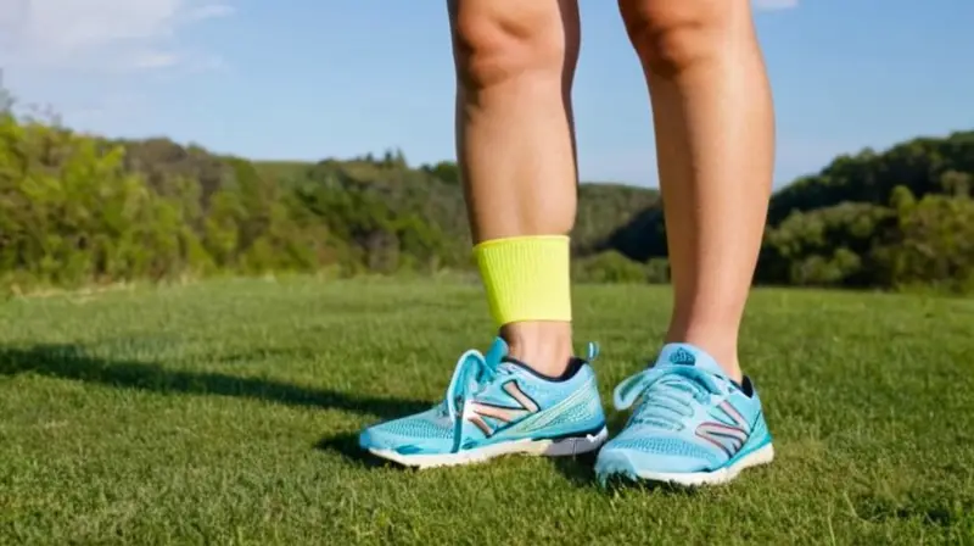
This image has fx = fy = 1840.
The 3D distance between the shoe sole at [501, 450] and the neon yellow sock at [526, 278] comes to 0.20 m.
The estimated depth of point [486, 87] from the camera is 1.97 m.
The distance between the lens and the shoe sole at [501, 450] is 1.86 m.
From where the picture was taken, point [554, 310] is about 1.96 m away.
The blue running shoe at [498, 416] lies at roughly 1.86 m from the camera.
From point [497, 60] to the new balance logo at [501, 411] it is 0.38 m.
